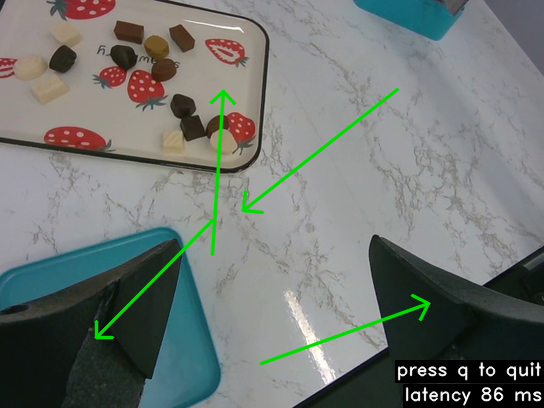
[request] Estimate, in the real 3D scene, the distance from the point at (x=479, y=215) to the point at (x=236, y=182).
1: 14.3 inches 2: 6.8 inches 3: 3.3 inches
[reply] 1: 14.3 inches
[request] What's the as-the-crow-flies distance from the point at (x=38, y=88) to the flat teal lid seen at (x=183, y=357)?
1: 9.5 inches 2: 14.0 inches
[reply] 2: 14.0 inches
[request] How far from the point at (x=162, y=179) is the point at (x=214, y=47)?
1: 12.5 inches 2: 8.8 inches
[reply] 2: 8.8 inches
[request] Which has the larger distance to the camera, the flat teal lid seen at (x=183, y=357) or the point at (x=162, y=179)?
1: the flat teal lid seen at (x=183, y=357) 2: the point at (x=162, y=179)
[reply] 2: the point at (x=162, y=179)
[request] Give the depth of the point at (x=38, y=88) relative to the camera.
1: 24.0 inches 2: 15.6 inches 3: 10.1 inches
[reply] 2: 15.6 inches
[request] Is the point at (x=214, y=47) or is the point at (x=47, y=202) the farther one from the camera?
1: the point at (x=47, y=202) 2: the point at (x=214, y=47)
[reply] 2: the point at (x=214, y=47)
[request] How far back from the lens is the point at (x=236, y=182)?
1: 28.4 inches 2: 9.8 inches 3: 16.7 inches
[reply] 3: 16.7 inches
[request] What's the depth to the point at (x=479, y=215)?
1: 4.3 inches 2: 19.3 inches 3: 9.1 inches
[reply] 2: 19.3 inches
